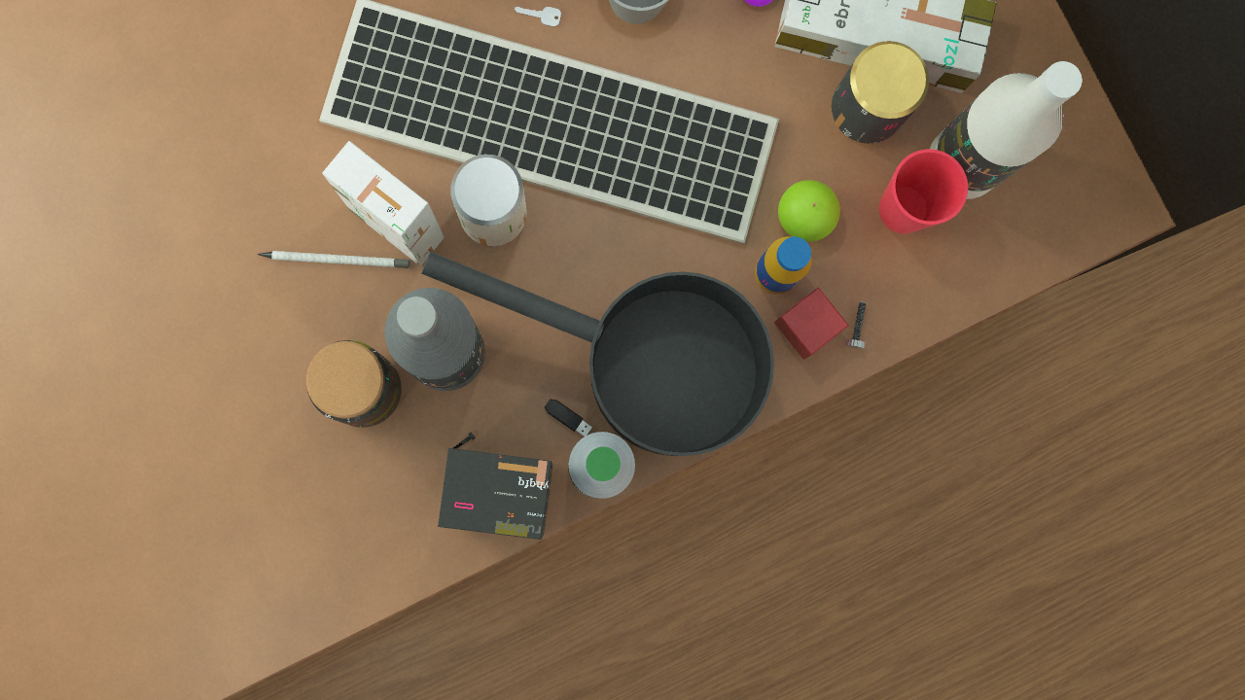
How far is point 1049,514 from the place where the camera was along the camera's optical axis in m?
2.11

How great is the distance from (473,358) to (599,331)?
0.398ft

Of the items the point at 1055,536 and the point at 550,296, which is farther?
the point at 1055,536

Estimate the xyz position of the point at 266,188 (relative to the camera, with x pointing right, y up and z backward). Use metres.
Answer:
(-0.349, 0.159, -1.486)

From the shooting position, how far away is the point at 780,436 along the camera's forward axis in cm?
210.9

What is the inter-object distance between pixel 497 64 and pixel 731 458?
0.80 meters

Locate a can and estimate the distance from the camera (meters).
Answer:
[489, 199], 1.370 meters

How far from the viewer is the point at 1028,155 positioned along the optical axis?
1324 mm

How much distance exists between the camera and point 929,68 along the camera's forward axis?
1472mm

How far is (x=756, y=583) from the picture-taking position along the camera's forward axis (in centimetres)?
208.9

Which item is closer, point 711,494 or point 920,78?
point 920,78

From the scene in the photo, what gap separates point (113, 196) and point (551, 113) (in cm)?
43.6

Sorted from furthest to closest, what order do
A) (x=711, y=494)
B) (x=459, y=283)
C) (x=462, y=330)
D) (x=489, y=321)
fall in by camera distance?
(x=711, y=494)
(x=489, y=321)
(x=459, y=283)
(x=462, y=330)

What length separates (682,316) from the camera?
1486mm

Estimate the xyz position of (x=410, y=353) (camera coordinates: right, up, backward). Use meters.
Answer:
(-0.176, -0.003, -1.259)

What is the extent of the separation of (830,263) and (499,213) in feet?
1.13

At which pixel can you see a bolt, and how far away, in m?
(858, 329), 1.482 m

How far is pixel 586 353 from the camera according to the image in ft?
4.86

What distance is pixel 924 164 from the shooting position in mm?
1437
